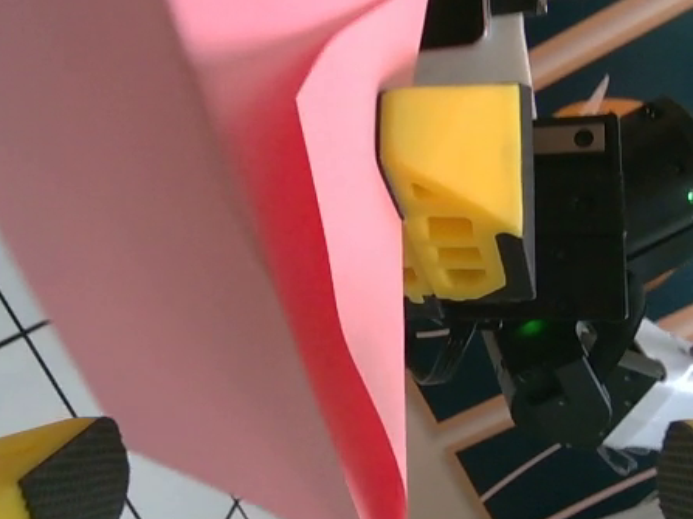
Depth reading at the point at 422,129? (in centimetres)
Answer:
11.7 cm
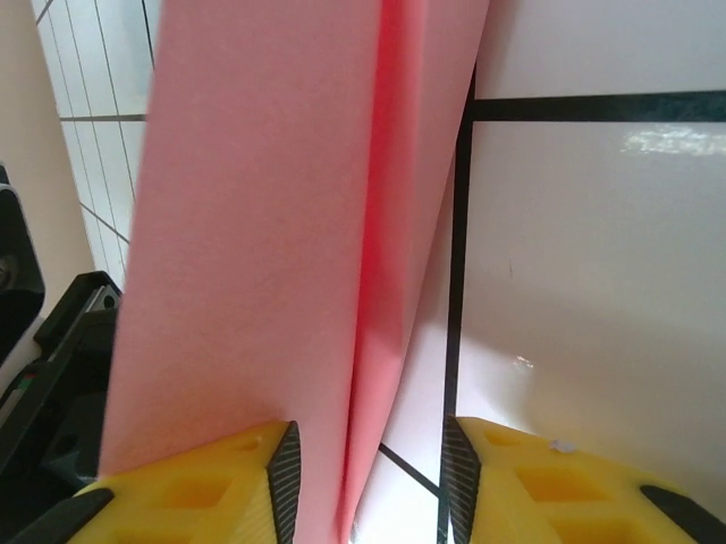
Depth reading at the point at 241,61? (in centimetres)
Answer:
6.6 cm
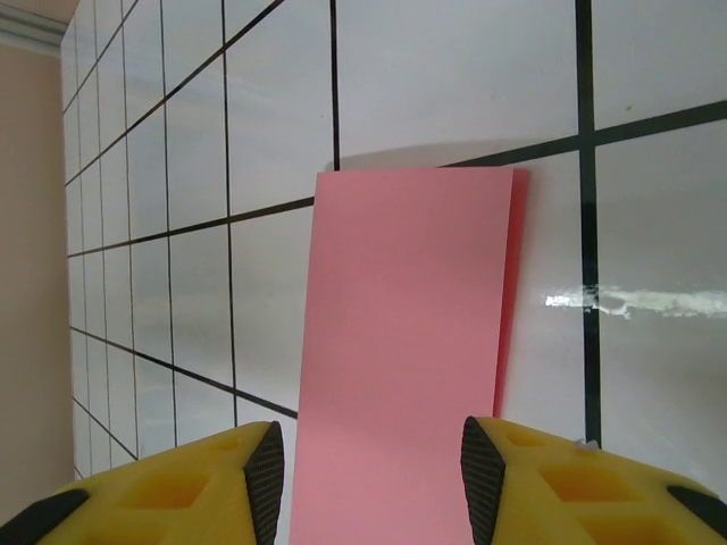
Depth reading at the point at 207,159? (in centimetres)
Answer:
28.0 cm
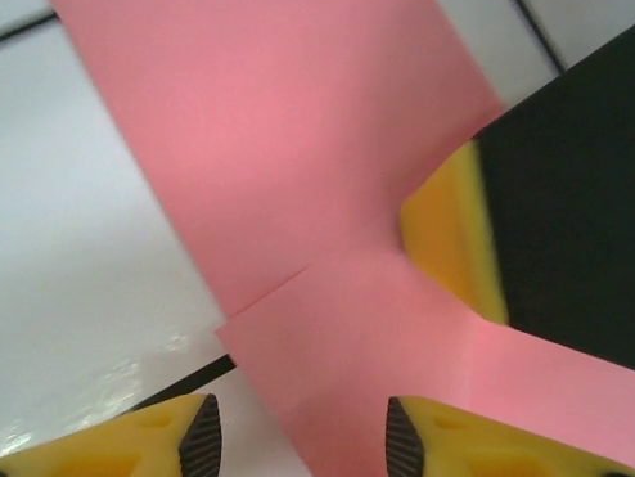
Depth reading at the point at 549,349? (in centimetres)
Answer:
13.8 cm
